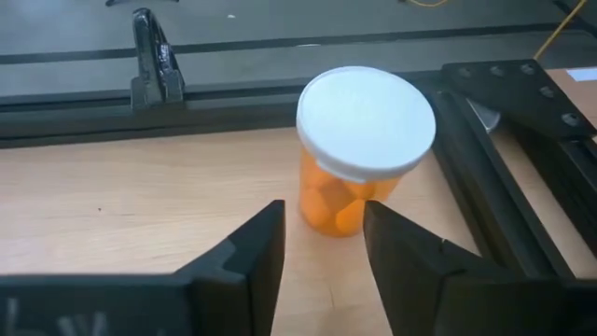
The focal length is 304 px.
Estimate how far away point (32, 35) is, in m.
1.586
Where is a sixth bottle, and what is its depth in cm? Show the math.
Position in the image: (364, 150)
Edges: (301, 151), (427, 151)
Size in the image = 427 − 301 = 126 px
True size ≈ 4.0 cm
Distance = focal length × true size ÷ size in the image = 304 × 4.0 ÷ 126 = 9.7 cm
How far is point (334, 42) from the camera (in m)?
1.656
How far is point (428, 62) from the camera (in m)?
1.606
